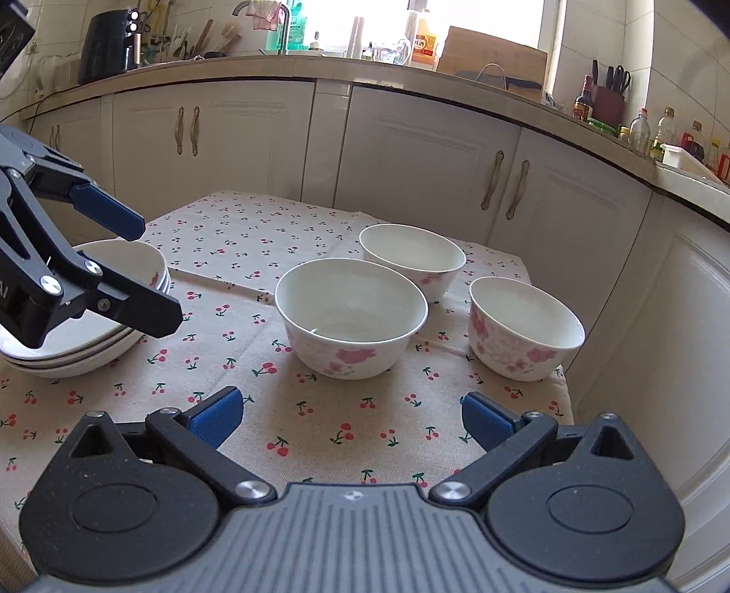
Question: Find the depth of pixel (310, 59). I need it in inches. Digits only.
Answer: 22.6

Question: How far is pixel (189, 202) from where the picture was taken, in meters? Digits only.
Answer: 0.895

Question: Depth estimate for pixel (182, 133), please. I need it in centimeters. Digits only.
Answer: 78.0

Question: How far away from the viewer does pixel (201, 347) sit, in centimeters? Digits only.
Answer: 24.9

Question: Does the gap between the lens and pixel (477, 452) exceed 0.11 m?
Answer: Yes

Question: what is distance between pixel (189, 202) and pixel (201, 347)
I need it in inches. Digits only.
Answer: 32.5

